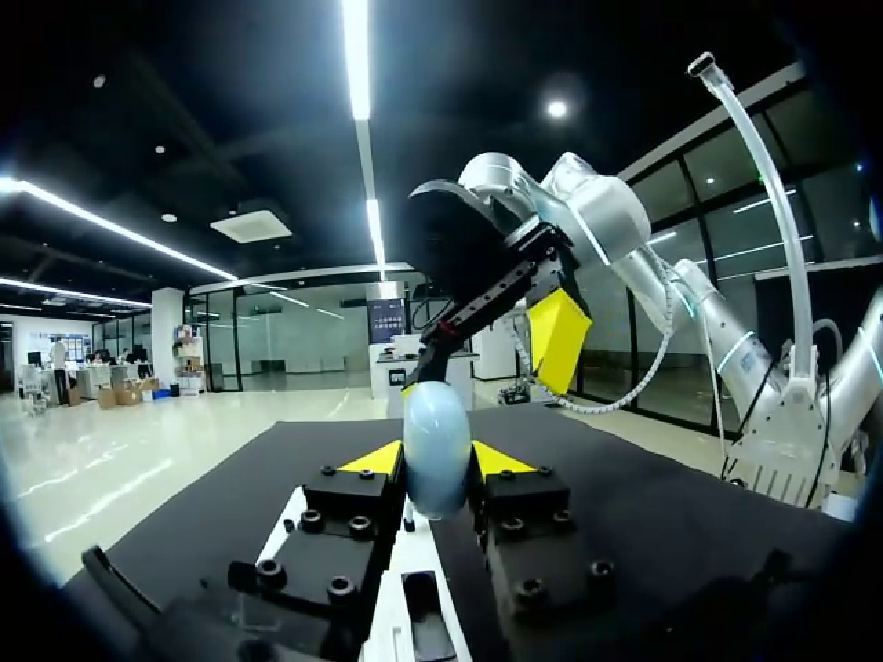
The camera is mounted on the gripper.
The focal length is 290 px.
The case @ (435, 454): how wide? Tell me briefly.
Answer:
roughly 0.025 m
